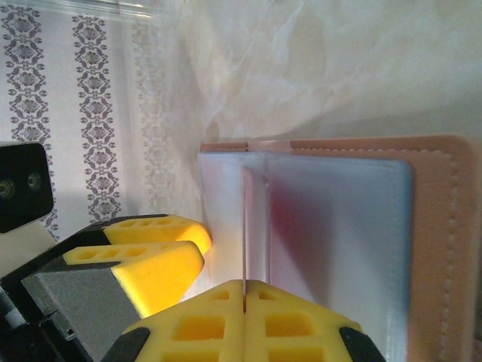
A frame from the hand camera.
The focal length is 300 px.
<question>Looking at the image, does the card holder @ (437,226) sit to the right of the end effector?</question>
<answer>Yes.</answer>
